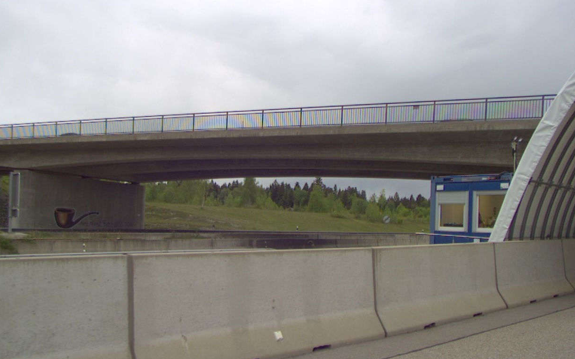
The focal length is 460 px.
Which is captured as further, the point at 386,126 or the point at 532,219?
the point at 386,126

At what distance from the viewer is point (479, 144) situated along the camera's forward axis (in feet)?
90.6

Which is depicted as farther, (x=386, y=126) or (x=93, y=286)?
(x=386, y=126)

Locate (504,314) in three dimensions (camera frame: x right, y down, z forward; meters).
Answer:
(3.58, 2.17, 7.98)

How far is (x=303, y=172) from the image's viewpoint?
4131 centimetres

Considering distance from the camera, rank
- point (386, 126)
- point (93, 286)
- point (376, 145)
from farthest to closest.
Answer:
point (376, 145), point (386, 126), point (93, 286)

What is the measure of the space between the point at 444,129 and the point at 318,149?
7.65 m

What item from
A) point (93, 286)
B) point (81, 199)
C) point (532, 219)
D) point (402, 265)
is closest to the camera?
point (93, 286)

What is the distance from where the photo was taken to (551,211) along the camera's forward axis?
42.2 ft

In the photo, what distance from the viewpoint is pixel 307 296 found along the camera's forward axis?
5.55 metres

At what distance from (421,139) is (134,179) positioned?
29824 mm

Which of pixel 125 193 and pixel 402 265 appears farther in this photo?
pixel 125 193

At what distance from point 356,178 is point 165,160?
15.9 meters

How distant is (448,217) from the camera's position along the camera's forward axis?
1638 cm

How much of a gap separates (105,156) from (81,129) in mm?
2695

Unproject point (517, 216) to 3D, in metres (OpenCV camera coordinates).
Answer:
(5.22, 0.83, 11.21)

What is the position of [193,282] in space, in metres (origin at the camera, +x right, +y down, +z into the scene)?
(-0.94, 1.00, 4.54)

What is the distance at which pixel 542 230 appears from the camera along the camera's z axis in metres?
12.5

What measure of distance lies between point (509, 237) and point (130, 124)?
27840 millimetres

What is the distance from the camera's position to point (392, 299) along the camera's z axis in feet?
21.7

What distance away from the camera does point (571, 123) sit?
450 inches

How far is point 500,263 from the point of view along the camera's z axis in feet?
29.3

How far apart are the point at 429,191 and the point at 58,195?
3569cm
